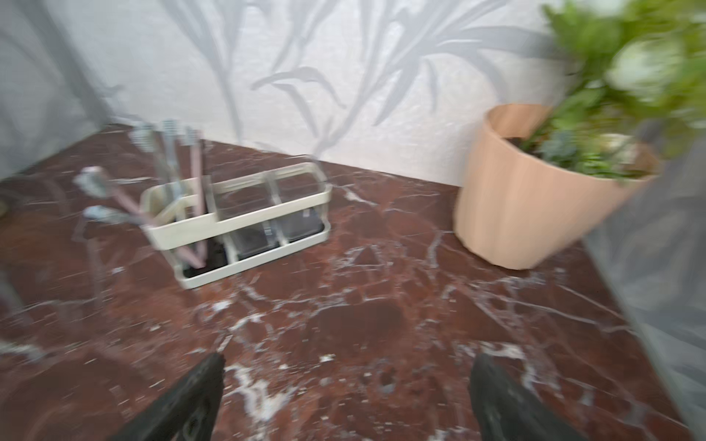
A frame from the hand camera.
the flower pot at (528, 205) left-right offset from the fingertips - Right 22.7 cm
the flower pot approach depth from fingertips - 22.5 cm
